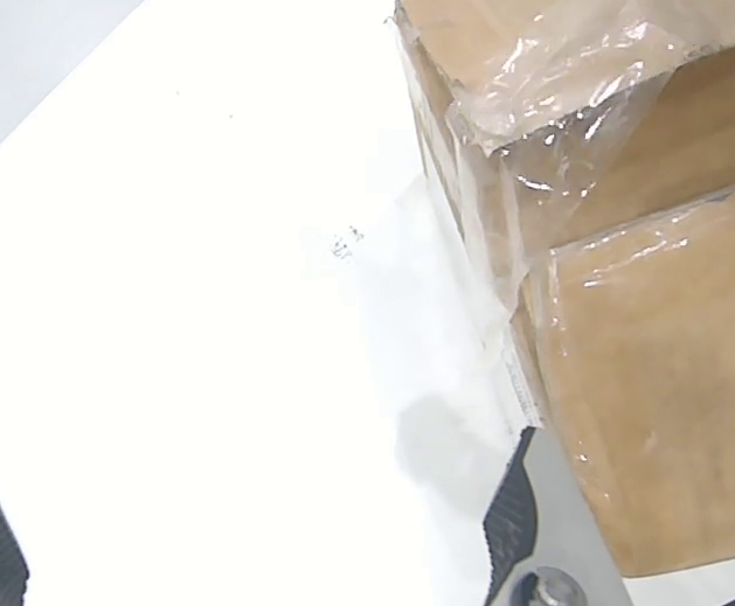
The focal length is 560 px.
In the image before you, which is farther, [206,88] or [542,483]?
[206,88]

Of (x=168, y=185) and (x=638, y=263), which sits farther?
(x=168, y=185)

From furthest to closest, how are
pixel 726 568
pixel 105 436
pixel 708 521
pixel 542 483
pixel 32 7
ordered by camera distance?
pixel 32 7, pixel 105 436, pixel 726 568, pixel 708 521, pixel 542 483

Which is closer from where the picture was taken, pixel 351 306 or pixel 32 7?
pixel 351 306

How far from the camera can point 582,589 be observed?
3.41 inches

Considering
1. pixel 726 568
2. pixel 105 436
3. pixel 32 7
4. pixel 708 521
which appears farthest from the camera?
pixel 32 7

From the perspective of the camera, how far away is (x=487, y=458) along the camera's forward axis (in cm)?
37.3

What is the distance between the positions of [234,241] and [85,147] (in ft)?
0.547

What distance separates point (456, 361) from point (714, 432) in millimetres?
197

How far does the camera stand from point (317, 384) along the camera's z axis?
0.398 metres

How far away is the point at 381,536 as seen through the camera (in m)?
0.372

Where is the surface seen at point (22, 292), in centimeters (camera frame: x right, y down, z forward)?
(-29.8, -1.5, 44.7)

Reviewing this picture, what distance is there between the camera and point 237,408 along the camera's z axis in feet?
1.323

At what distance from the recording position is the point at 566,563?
0.093 m

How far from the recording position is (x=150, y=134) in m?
0.455

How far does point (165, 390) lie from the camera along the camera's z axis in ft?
1.356

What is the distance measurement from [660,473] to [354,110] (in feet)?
1.056

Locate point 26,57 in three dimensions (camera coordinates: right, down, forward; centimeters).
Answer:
(-79.4, -59.2, 126.7)

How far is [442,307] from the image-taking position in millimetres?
397

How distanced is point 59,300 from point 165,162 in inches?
5.74

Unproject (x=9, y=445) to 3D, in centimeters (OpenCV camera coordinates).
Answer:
(-30.8, 11.9, 42.3)

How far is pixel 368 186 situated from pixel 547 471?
33.0 centimetres

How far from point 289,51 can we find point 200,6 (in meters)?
0.091
